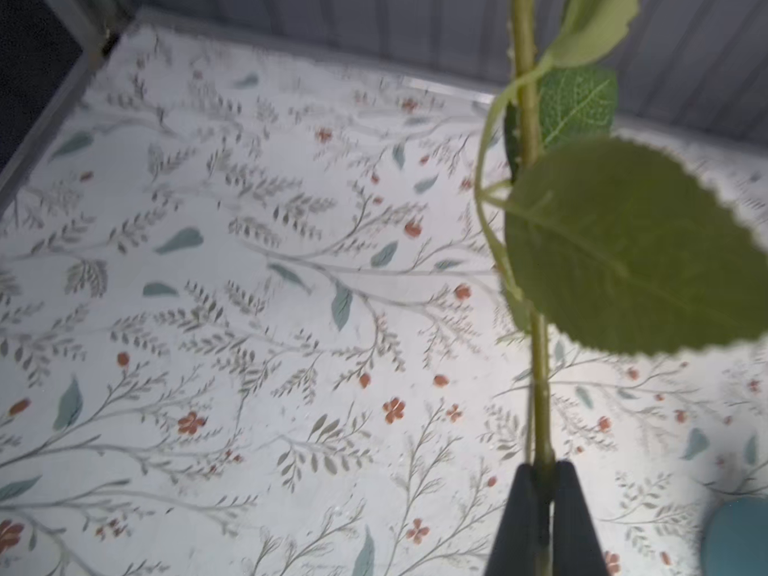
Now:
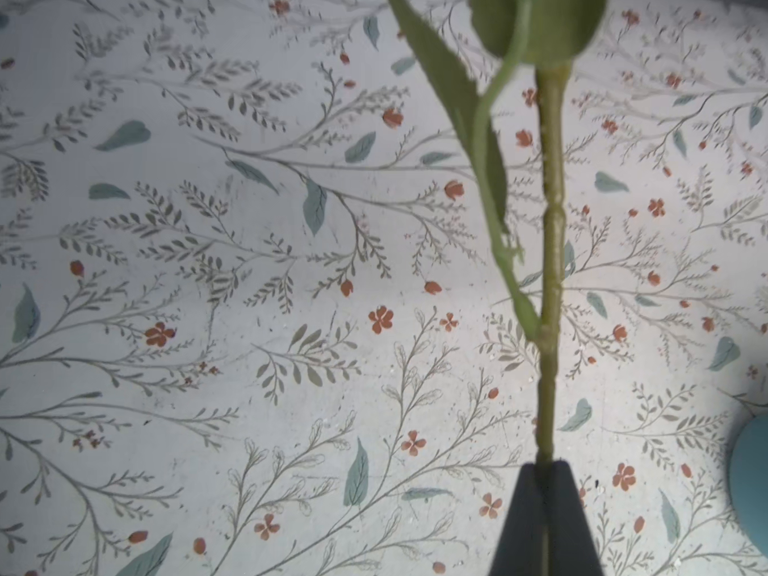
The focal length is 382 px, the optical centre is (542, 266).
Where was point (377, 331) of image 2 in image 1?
[390, 421]
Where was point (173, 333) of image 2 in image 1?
[204, 421]
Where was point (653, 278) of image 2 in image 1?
[632, 373]
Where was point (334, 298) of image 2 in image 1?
[353, 390]
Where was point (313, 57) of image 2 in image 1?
[348, 177]
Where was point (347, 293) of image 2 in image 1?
[364, 385]
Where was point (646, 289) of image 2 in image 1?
[626, 384]
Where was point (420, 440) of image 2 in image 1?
[423, 528]
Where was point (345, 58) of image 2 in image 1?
[375, 179]
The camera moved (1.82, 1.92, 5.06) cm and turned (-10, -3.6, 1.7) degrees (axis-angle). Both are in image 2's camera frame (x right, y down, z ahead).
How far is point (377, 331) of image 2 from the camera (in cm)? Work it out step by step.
Same point in image 1: (390, 421)
Lens distortion: small, but non-square pixels can throw off triangulation
Depth by eye ≈ 26.0 cm
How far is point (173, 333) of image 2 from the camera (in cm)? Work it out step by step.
Same point in image 1: (204, 421)
Lens distortion: small, but non-square pixels can throw off triangulation
Depth by eye ≈ 23.6 cm
